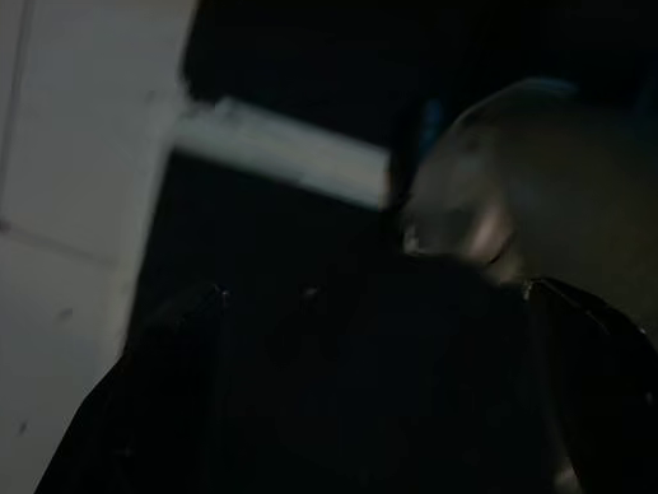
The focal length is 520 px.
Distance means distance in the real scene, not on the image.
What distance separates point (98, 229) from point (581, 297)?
2.046 ft

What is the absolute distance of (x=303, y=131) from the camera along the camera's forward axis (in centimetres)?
56.6

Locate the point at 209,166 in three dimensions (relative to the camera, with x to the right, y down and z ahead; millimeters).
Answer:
(-135, -92, 589)

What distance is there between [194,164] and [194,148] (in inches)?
0.75

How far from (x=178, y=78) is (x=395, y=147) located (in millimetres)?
246

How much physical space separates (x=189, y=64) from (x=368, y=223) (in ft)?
0.854

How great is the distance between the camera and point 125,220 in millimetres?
618

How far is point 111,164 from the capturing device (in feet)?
1.976

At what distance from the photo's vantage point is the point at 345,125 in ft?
1.835

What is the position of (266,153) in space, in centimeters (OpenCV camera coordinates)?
(-6.9, -10.4, 57.6)

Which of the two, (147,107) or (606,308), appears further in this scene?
(147,107)

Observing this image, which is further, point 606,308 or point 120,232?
point 120,232

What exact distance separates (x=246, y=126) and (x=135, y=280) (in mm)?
236

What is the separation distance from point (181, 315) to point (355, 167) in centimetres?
49.4

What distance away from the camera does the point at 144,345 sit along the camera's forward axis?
81 mm

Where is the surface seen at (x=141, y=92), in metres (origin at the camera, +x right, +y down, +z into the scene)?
(-0.206, -0.171, 0.571)

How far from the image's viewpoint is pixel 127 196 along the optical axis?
609mm

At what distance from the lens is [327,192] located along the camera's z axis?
1.916ft

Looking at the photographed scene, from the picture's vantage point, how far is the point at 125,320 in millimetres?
655

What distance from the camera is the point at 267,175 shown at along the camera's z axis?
1.919ft

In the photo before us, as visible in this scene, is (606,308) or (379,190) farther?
(379,190)
